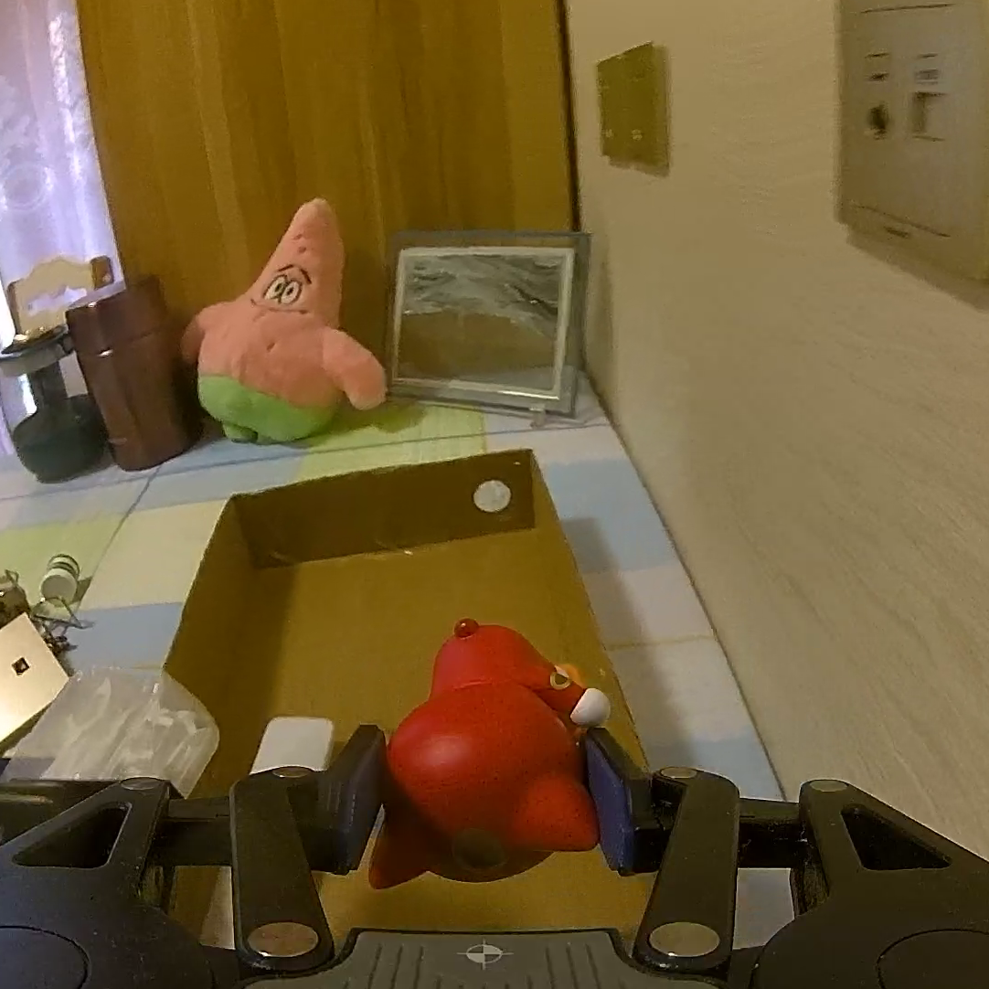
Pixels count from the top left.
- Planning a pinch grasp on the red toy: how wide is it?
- 37 mm
